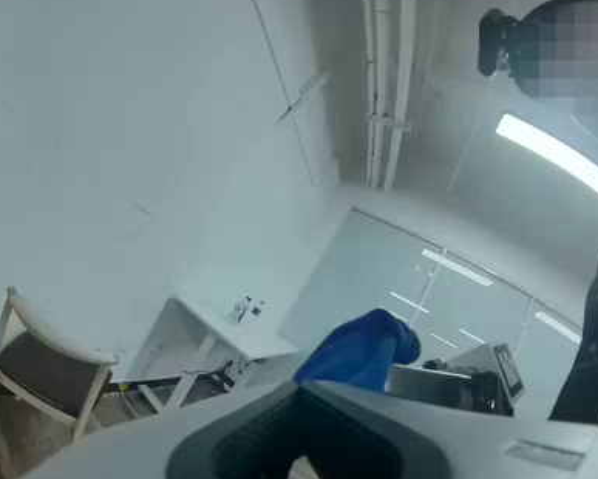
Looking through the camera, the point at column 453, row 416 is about 5.8 cm away.
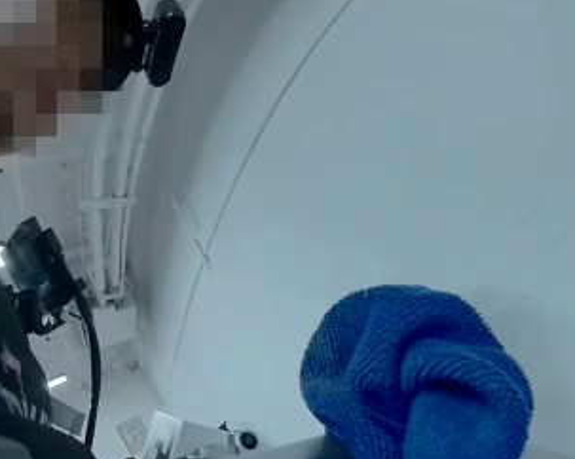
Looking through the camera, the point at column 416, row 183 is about 94.6 cm away.
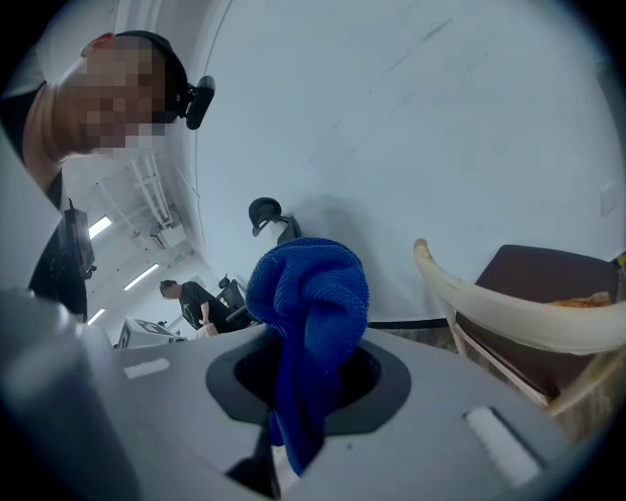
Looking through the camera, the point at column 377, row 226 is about 59.8 cm away.
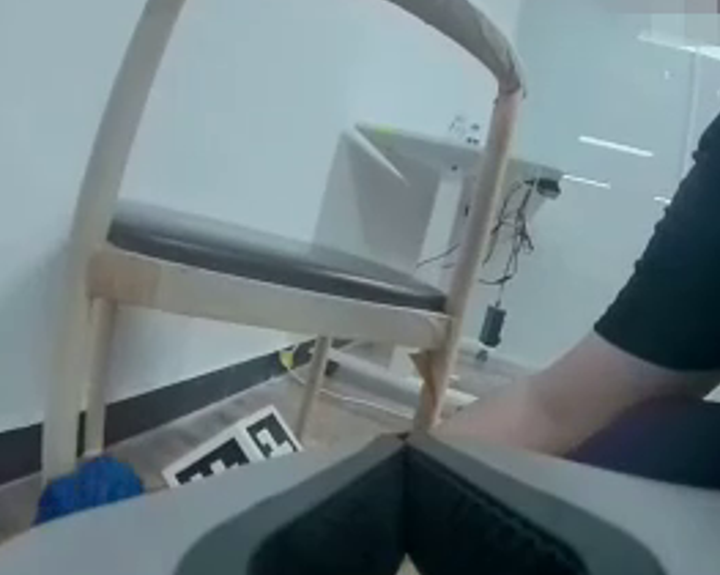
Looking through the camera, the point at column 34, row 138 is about 41.4 cm away.
